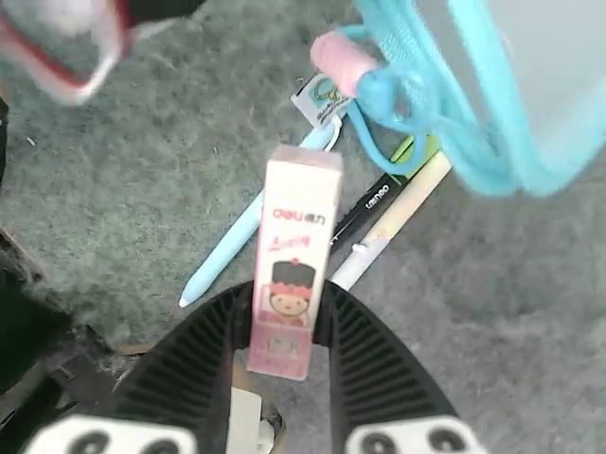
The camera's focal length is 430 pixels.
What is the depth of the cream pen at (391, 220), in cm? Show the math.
Physical span ≈ 1.3 cm
Edge pixels: (383, 213), (400, 228)
Apparent span = √((400 − 383)² + (228 − 213)²) = 23 px
Depth = focal length × physical span / apparent span = 430 × 1.3 / 23 = 24.3 cm
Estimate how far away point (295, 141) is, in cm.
23.0
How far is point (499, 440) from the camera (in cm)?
29.0
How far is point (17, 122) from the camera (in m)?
0.218
